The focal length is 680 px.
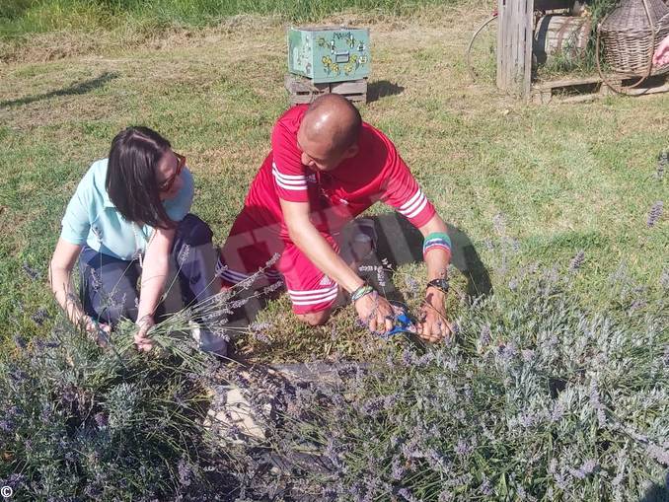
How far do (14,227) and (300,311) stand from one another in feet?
6.57

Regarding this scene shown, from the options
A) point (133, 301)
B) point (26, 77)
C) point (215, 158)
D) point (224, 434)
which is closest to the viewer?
point (224, 434)

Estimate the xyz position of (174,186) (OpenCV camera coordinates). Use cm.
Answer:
(-64, -25, 268)

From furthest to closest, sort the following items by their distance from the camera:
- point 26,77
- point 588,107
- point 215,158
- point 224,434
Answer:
point 26,77 > point 588,107 > point 215,158 > point 224,434

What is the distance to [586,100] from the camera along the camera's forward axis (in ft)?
20.6

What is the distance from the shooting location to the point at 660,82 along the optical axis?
6.61 metres

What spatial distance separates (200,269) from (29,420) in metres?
1.03

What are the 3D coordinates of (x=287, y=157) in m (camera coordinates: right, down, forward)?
(-0.19, -0.38, 2.74)

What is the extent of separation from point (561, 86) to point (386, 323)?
487 centimetres

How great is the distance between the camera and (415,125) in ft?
18.7

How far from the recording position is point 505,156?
4.97 m

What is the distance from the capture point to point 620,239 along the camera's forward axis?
3.71 metres

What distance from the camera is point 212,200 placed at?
4332 millimetres

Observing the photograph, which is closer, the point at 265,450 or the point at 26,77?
the point at 265,450

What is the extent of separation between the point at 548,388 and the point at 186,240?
162cm

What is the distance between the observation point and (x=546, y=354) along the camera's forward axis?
6.87 ft

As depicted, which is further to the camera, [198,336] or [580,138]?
[580,138]

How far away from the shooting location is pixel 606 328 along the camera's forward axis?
219 cm

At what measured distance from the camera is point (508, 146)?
5160 mm

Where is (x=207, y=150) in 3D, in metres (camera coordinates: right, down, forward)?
(-0.99, -0.78, 5.26)

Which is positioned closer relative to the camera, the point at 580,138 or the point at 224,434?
the point at 224,434

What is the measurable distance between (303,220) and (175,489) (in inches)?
44.5

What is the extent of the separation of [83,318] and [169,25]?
28.5 ft
